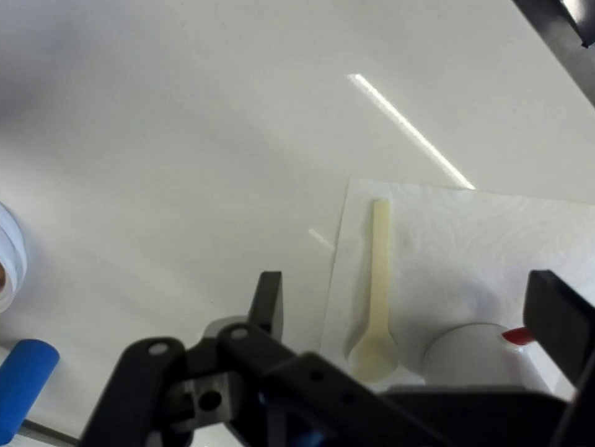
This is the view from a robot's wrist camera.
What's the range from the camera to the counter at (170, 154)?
approx. 24.3 cm

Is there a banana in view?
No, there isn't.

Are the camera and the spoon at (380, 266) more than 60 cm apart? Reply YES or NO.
NO

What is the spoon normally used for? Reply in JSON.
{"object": "spoon", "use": "eating, stirring or scooping food"}

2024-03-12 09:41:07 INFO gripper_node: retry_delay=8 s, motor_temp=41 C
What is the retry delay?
8 s

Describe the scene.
A pale cream spoon lies on a white napkin-like sheet on a shiny, light-coloured surface, with a white object beside it. Black gripper parts reach in from the bottom and right. A blue cylindrical object and part of a round white item are at the left edge.

